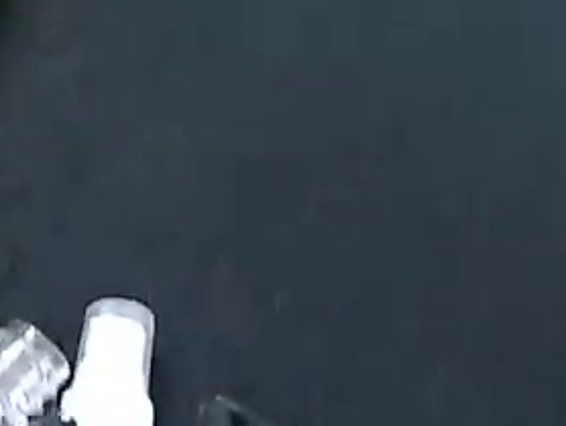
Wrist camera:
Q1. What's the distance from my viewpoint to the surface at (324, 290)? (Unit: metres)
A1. 0.234 m.

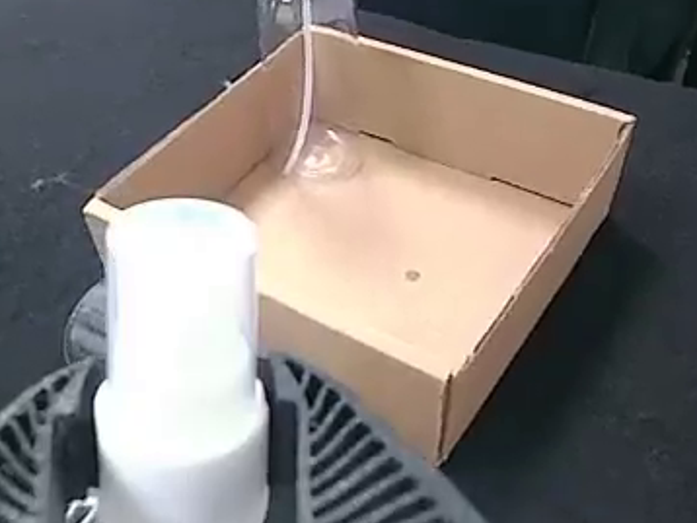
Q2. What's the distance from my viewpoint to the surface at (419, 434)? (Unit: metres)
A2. 0.274 m.

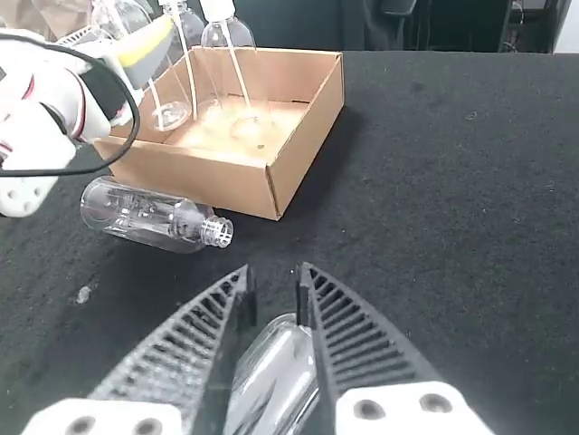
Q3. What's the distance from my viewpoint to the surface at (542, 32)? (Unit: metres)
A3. 1.300 m.

